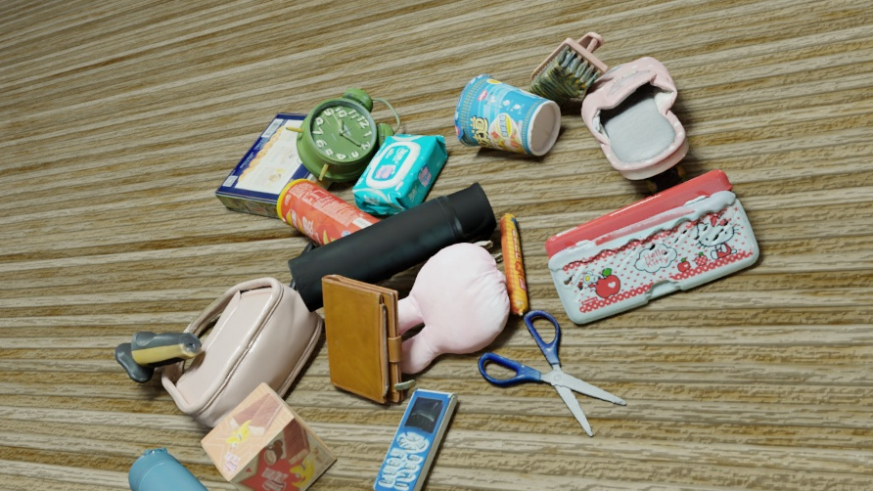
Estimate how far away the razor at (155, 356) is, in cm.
113.3
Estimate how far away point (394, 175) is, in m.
1.194
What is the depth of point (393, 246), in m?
1.027
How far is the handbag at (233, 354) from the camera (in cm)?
113.7
